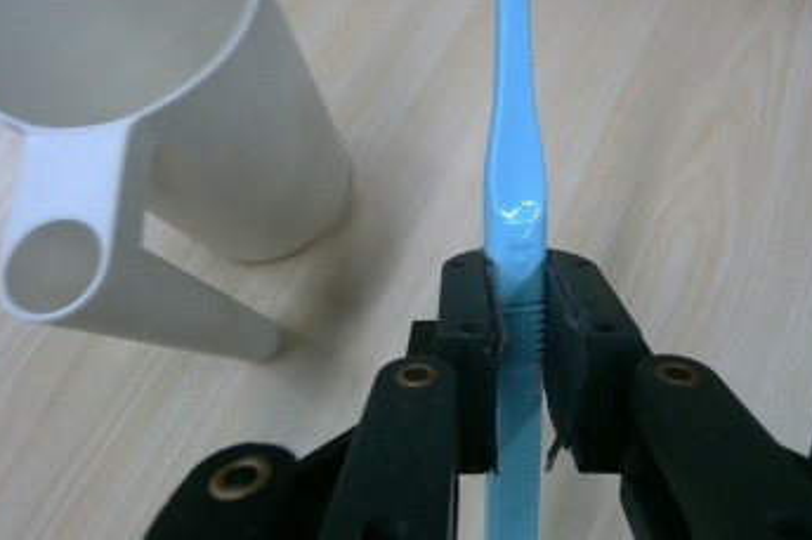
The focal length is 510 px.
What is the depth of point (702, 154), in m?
0.207
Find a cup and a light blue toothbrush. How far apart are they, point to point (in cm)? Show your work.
Cup: pixel (161, 104), depth ≈ 11.2 cm
Light blue toothbrush: pixel (513, 152), depth ≈ 9.3 cm
Offset across the image ≈ 7.7 cm
Depth offset = 11.2 - 9.3 = 1.9 cm
Distance = sqrt(offset across the image^2 + depth offset^2) = sqrt(7.7^2 + 1.9^2) = 7.9 cm
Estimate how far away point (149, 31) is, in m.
0.167
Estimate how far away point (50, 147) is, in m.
0.108
